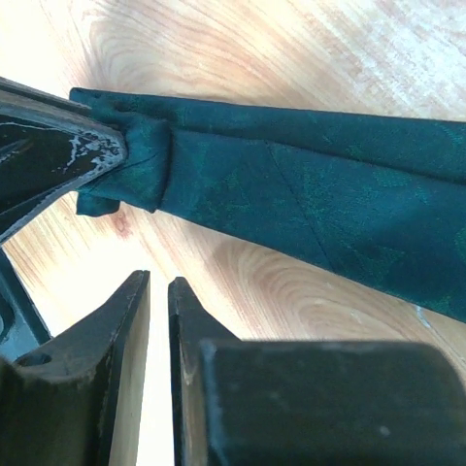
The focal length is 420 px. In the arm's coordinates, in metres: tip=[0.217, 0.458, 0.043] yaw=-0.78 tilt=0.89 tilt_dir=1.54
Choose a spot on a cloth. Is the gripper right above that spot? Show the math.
Cloth: at (431, 208)
Spot straight below the gripper: (202, 261)
Gap right in the picture ≈ 0.079 m
Gap up in the picture ≈ 0.034 m
Picture right, in the arm's axes = (cos(yaw), sin(yaw)) = (cos(-0.78), sin(-0.78)) = (0.711, -0.703)
Picture up, in the arm's axes = (-sin(yaw), cos(yaw)) = (0.703, 0.711)
Move = gap right * picture right + gap up * picture up = 0.079 * (0.711, -0.703) + 0.034 * (0.703, 0.711) = (0.080, -0.031) m
Target = tip + move = (0.217, 0.458) + (0.080, -0.031) = (0.297, 0.427) m
Length of the move = sqrt(0.080^2 + (-0.031)^2) = 0.086 m
Lined up (within 0.02 m)? 0.086 >= 0.02, so no
